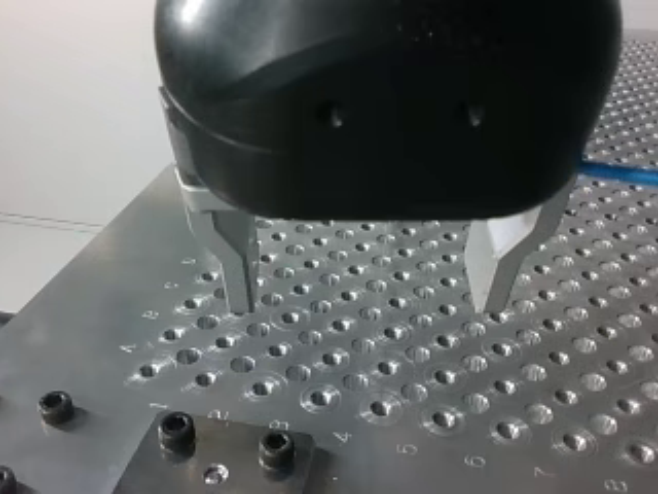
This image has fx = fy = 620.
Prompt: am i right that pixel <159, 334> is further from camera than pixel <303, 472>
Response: yes

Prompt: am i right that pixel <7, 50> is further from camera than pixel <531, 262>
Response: yes

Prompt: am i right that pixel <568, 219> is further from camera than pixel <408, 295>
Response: yes

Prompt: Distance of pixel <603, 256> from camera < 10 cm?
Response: no

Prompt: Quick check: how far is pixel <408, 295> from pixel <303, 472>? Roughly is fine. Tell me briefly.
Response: The 3D distance between pixel <408, 295> and pixel <303, 472> comes to 10 cm.

